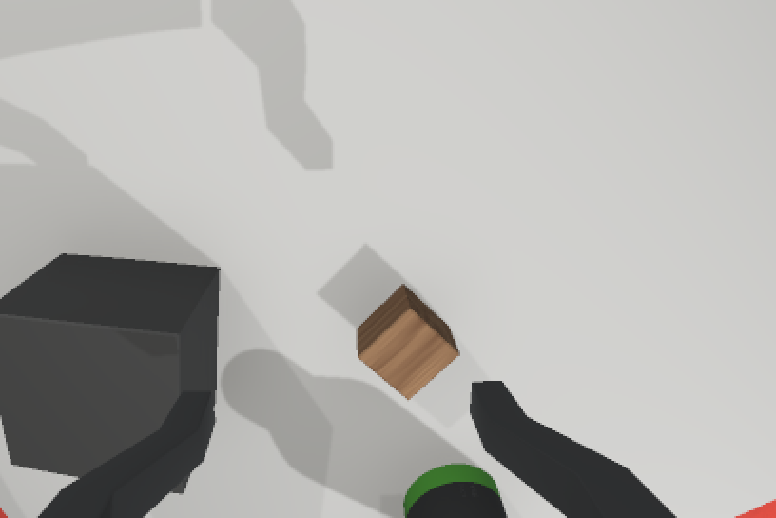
To reach the box located at (x=99, y=357), the hand has to go left.
The gripper's remaining advance to be level with the box located at (x=99, y=357) is 0.021 meters.
Counting only the direction the gripper points, the surface at (x=487, y=149) is ahead of the jaw tips by 0.089 meters.
The horizontal offset in the image from the tool tip to the cube located at (x=406, y=343) is 0.027 meters to the right.
